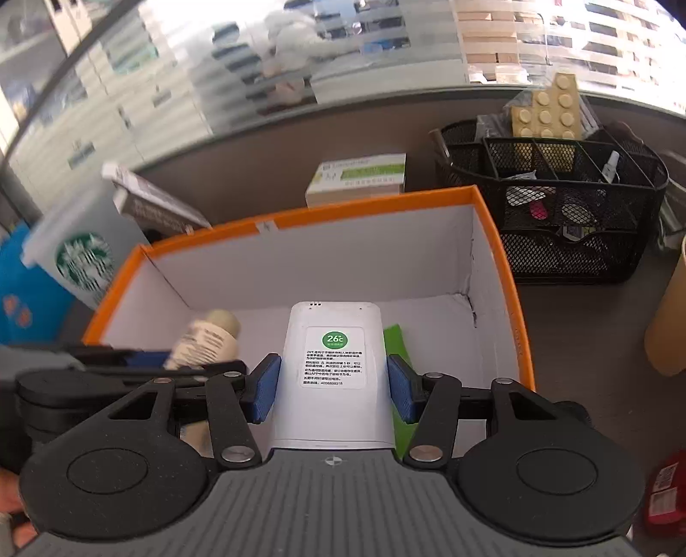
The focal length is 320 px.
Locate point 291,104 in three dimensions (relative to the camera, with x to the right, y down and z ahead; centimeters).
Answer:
(-3.9, -18.0, 28.3)

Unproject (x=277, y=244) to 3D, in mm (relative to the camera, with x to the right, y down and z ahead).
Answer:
(-39, -30, 231)

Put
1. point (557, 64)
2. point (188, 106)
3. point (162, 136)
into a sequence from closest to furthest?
point (557, 64) → point (188, 106) → point (162, 136)

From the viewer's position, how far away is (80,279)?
277mm

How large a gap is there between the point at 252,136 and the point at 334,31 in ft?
0.47

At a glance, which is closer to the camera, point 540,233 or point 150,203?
point 540,233

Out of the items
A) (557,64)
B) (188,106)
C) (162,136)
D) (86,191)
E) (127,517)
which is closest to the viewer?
(127,517)

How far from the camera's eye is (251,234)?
0.23 meters

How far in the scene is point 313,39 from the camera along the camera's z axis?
0.738 ft

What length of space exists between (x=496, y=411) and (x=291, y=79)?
0.31m

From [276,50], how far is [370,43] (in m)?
0.09

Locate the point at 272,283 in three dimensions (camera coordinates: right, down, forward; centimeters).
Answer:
(-4.9, -0.1, 27.0)

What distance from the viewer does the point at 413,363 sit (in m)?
0.23

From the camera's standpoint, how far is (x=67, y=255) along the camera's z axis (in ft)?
0.83

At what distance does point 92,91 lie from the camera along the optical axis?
283mm

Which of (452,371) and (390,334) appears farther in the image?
(390,334)

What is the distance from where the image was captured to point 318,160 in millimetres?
319

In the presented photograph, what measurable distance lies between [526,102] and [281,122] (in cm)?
23.7

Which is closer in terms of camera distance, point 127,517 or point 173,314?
point 127,517

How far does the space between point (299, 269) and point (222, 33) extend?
24.8 centimetres

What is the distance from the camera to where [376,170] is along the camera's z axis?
28.5 centimetres

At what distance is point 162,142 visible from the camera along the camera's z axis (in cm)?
34.4

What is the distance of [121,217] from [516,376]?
0.38 m
